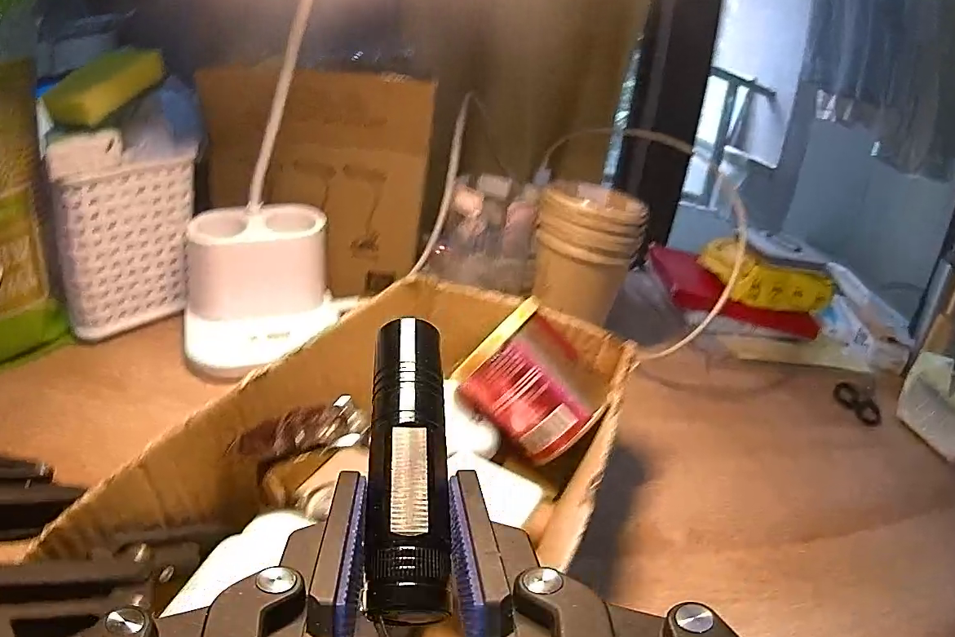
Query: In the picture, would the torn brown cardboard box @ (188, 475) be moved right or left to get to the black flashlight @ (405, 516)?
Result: right
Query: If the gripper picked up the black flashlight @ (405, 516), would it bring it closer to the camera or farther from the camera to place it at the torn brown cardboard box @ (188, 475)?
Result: farther
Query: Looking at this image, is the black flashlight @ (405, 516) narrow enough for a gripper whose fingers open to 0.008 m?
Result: no
